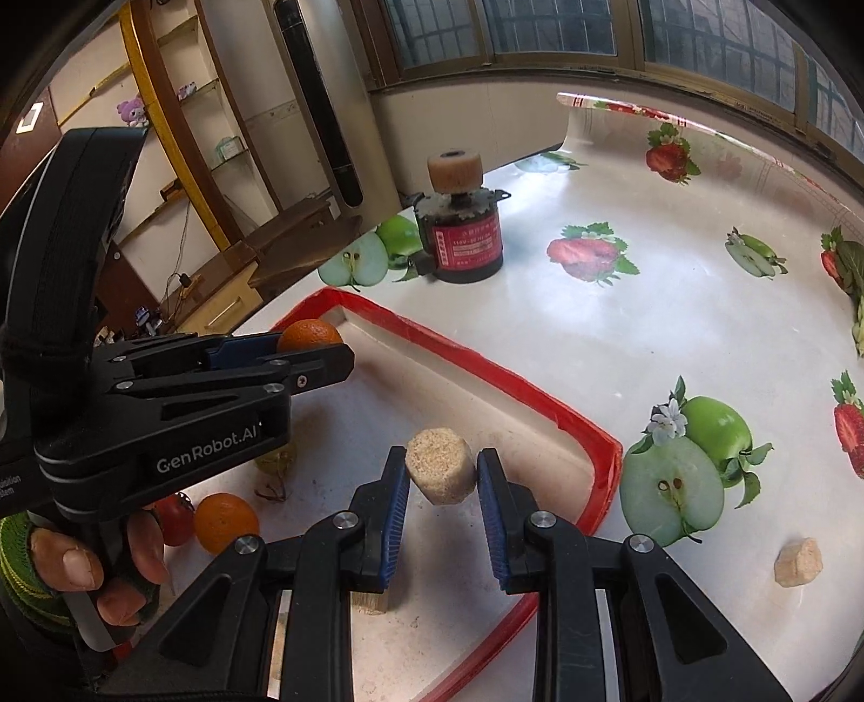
the tan banana-like chunk_width: 2.3 cm.
the fruit-print tablecloth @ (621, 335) depth (from camera): 17.9 cm.
direct distance the tan banana-like chunk @ (440, 473)–the red tomato @ (176, 519): 16.3 cm.
deeper of the tan banana-like chunk and the red tomato: The red tomato.
